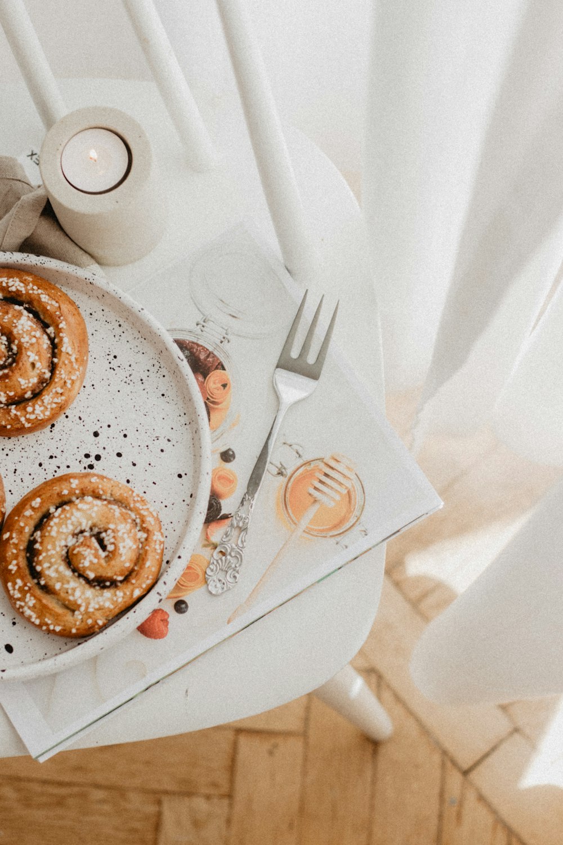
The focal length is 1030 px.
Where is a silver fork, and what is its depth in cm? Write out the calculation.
Pixel: (289, 392)
Endpoints: (215, 595), (321, 298)
Size in the image = √((321 − 215)² + (595 − 298)²) = 315 px
Actual size ≈ 18.0 cm
Distance from the camera = focal length × actual size / size in the image = 1030 × 18.0 / 315 = 58.9 cm
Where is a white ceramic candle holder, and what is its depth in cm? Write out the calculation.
Pixel: (114, 206)
Endpoints: (75, 111), (134, 260)
Size in the image = √((134 − 75)² + (260 − 111)²) = 160 px
Actual size ≈ 9.0 cm
Distance from the camera = focal length × actual size / size in the image = 1030 × 9.0 / 160 = 57.9 cm
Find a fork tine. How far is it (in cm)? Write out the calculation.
Pixel: (325, 343)
Endpoints: (316, 377), (338, 300)
Size in the image = √((338 − 316)² + (377 − 300)²) = 80 px
Actual size ≈ 4.7 cm
Distance from the camera = focal length × actual size / size in the image = 1030 × 4.7 / 80 = 60.5 cm
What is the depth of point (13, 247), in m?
0.60
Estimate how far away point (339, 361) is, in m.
0.62
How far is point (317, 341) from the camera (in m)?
0.62
